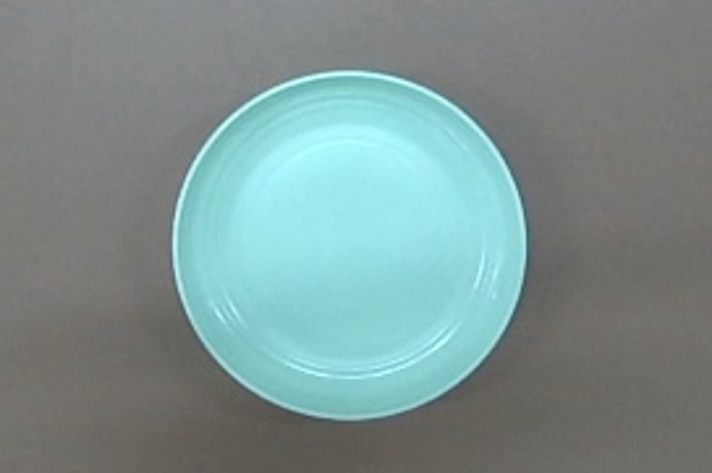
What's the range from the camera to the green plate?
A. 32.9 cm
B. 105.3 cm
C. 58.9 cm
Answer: C. 58.9 cm
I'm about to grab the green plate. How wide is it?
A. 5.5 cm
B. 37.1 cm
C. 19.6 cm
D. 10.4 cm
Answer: C. 19.6 cm
